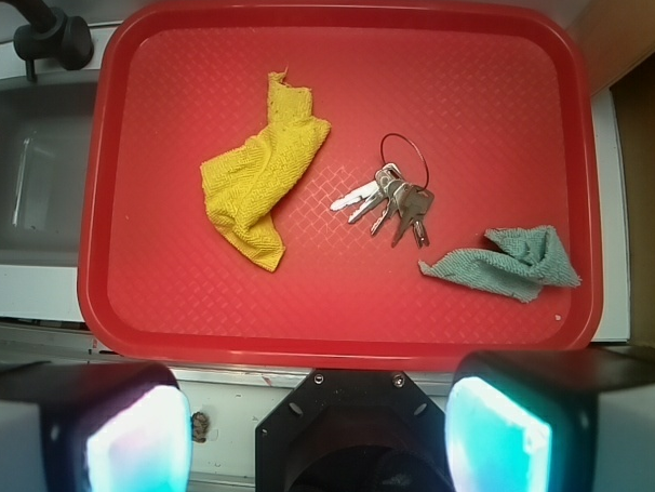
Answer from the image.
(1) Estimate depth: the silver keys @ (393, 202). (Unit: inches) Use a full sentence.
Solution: From where the picture was taken, the silver keys @ (393, 202) is about 11.9in away.
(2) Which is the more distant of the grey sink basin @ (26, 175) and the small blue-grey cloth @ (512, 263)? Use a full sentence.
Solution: Comparing how far the grey sink basin @ (26, 175) and the small blue-grey cloth @ (512, 263) are from the camera, the farther is the grey sink basin.
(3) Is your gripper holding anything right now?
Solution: No, it looks empty.
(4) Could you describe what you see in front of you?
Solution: I see a red tray with a yellow cloth, a bunch of metal keys on a ring and a smaller grey-green cloth lying on it. To the left there is part of a grey sink with a dark tap. Parts of my gripper, with bright bluish glowing areas, show at the bottom of the view.
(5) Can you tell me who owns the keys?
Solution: I can't tell that from a photo.
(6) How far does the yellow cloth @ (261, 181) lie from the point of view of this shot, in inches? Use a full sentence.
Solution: The z-distance from the camera to the yellow cloth @ (261, 181) is 10.7in.
